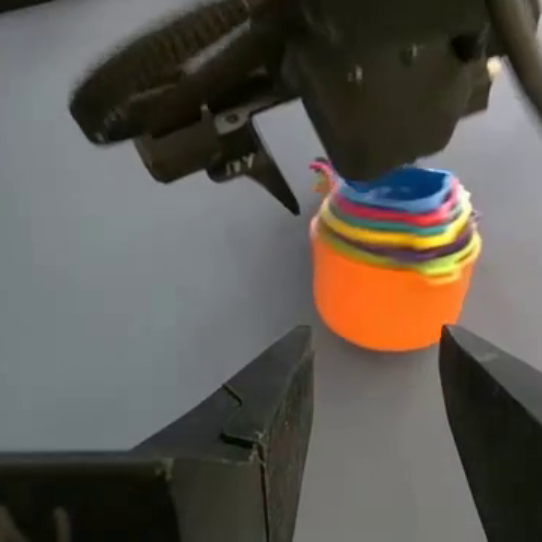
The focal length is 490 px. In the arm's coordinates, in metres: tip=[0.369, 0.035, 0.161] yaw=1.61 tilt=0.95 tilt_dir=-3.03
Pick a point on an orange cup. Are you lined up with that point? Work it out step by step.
Orange cup: pixel (386, 307)
Where the gripper would land, going straight down: (397, 473)
Error right in the picture ≈ -0.001 m
Error up in the picture ≈ 0.062 m
Picture right, in the arm's axes = (cos(yaw), sin(yaw)) = (cos(1.61), sin(1.61)) = (-0.039, 0.999)
Picture up, in the arm's axes = (-sin(yaw), cos(yaw)) = (-0.999, -0.039)
Move = error right × picture right + error up × picture up = -0.001 × (-0.039, 0.999) + 0.062 × (-0.999, -0.039) = (-0.062, -0.003) m
Target = tip + move = (0.369, 0.035) + (-0.062, -0.003) = (0.307, 0.032) m
Distance to move = √((-0.062)² + (-0.003)²) = 0.062 m
Lined up (within 0.02 m)? 0.062 ≥ 0.02, so no
